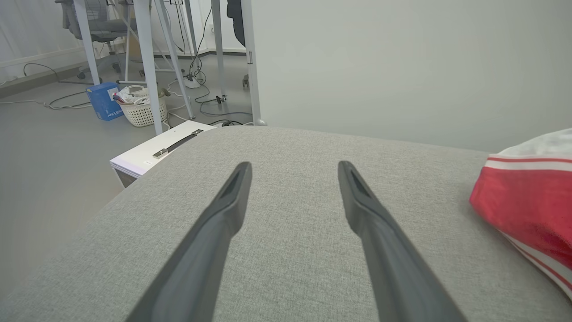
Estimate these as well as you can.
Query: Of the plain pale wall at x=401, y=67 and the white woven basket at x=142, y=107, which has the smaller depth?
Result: The plain pale wall.
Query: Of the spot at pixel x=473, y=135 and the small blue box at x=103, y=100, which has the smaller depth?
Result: The spot at pixel x=473, y=135.
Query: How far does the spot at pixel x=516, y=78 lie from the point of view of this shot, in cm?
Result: 45.4 centimetres.
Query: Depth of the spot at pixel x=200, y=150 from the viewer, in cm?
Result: 37.9 centimetres.
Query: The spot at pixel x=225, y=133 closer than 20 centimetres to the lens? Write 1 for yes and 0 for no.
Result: 0
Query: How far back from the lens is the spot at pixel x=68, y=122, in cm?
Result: 136.9 centimetres.
